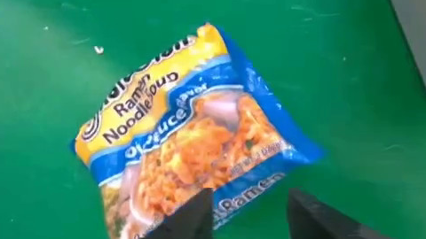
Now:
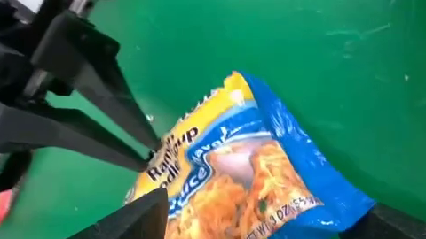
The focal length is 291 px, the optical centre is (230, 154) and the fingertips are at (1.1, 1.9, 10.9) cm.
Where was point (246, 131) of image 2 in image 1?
[224, 82]
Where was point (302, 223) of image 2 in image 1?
[282, 158]
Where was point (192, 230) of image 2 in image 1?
[173, 163]
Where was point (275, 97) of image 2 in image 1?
[245, 56]
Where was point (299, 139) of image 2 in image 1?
[265, 94]
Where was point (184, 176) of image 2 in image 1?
[157, 115]
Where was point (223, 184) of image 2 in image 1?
[205, 125]
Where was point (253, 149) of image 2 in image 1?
[235, 99]
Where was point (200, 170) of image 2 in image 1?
[177, 111]
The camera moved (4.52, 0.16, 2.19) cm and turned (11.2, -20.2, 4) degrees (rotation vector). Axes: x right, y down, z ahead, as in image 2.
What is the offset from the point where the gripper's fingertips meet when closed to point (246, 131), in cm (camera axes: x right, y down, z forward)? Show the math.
In image 1: (224, 82)
Lens distortion: small
With the camera's turn undone = (224, 82) rotated by (-11.2, 20.2, -4) degrees = (326, 135)
Shift in x = 326 - 246 = 80 px
Pixels from centre = 326 - 230 = 96 px
Depth = (focal length * move right - pixels from centre * move ahead) / shift = (291 * 4.52 - 96 * 2.19) / 80 = (1315.32 - 210.24) / 80 = 1105.08 / 80 = 13.8 cm
Right of the camera = (x - centre x) * depth / focal length = (246 - 230) * 13.8 / 291 = 0.8 cm
Down from the camera = (y - centre y) * depth / focal length = (131 - 154) * 13.8 / 291 = -1.1 cm
Offset = (right, down, depth) - fingertips = (0.8, -1.1, 13.8) - (1.1, 1.9, 10.9) = (-0.3, -3.0, 2.9) cm
Between the fingers? no
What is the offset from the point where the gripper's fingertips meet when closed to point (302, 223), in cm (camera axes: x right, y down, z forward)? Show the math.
In image 1: (282, 158)
Lens distortion: small
With the camera's turn undone = (282, 158) rotated by (-11.2, 20.2, -4) degrees = (406, 213)
Shift in x = 406 - 302 = 104 px
Pixels from centre = 406 - 230 = 176 px
Depth = (focal length * move right - pixels from centre * move ahead) / shift = (291 * 4.52 - 176 * 2.19) / 104 = (1315.32 - 385.44) / 104 = 929.88 / 104 = 8.9 cm
Right of the camera = (x - centre x) * depth / focal length = (302 - 230) * 8.9 / 291 = 2.2 cm
Down from the camera = (y - centre y) * depth / focal length = (223 - 154) * 8.9 / 291 = 2.1 cm
Offset = (right, down, depth) - fingertips = (2.2, 2.1, 8.9) - (1.1, 1.9, 10.9) = (1.1, 0.2, -2.0) cm
Between the fingers? yes
